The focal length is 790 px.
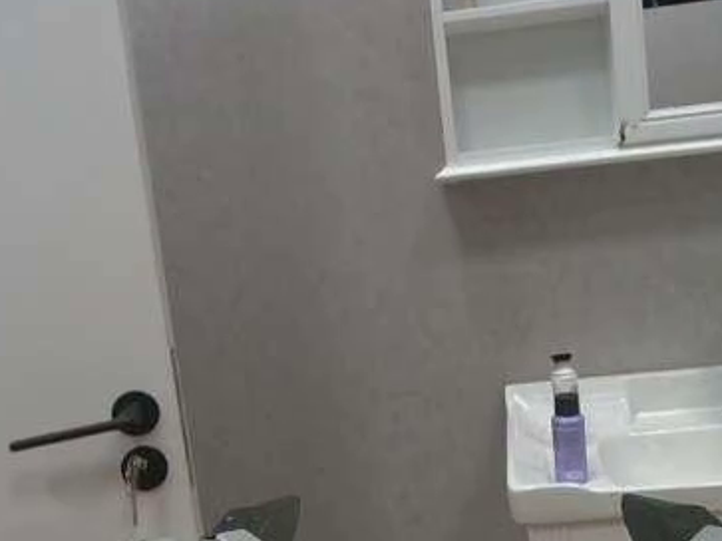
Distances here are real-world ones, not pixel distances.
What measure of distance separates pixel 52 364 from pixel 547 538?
0.611 metres

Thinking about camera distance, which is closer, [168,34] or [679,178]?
[679,178]

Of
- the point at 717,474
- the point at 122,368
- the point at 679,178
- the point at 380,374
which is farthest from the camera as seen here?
the point at 380,374

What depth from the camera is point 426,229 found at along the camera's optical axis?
4.487 ft

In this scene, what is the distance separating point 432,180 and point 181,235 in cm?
46.6

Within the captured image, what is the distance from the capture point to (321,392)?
142.4cm

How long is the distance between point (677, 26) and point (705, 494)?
28.59 inches

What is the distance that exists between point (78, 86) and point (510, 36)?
0.733m

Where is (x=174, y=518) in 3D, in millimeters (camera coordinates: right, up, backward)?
(-215, -287, -894)

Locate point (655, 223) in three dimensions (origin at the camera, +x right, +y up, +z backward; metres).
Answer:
(0.499, 0.079, -1.295)

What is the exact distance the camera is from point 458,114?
4.402ft

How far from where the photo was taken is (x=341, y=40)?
1.374 meters

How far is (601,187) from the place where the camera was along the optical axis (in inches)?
51.49

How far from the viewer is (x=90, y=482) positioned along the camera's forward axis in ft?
2.938

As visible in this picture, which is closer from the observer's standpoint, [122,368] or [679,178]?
[122,368]

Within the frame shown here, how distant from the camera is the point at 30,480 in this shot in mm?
899

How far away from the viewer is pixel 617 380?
1306 mm
